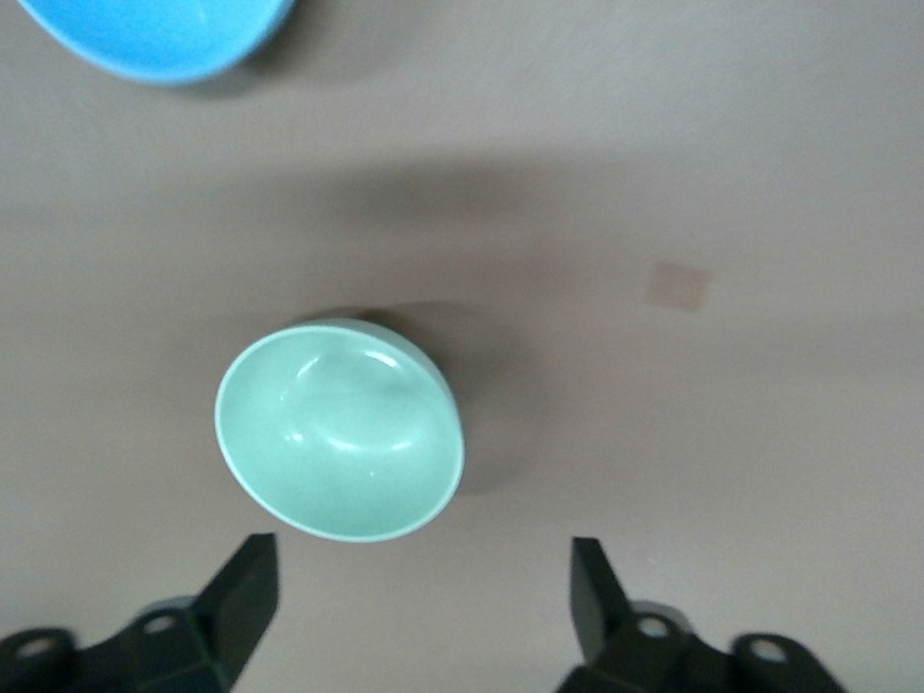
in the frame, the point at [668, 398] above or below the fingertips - Above.
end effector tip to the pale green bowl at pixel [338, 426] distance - 7 inches.
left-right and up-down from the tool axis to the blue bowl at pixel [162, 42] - 5 inches to the left; 8 inches up.
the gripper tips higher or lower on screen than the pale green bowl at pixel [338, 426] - Lower.
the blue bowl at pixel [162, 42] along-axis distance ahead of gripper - 5 inches.
